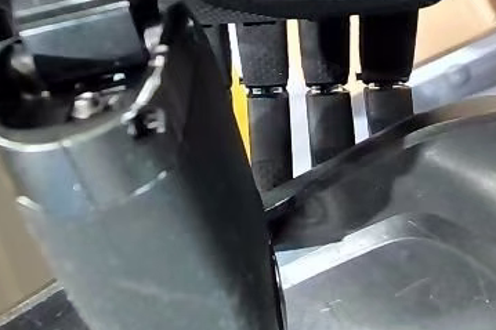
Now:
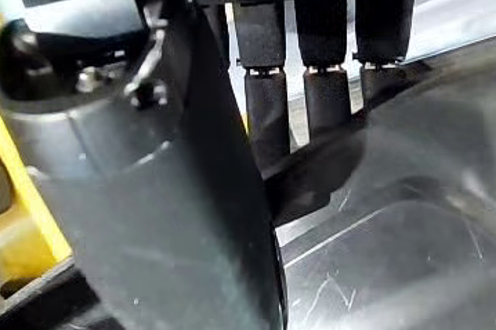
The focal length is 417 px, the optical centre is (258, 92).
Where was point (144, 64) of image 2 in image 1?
moved
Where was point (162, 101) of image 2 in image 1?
moved
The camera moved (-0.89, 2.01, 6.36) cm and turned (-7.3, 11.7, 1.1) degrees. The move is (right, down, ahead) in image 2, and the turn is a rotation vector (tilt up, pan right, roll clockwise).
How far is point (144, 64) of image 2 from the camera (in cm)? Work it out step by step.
In image 1: it moved, so can't triangulate
Depth by eye ≈ 6.0 cm
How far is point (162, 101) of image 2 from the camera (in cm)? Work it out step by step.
In image 1: it moved, so can't triangulate
Depth by eye ≈ 6.2 cm
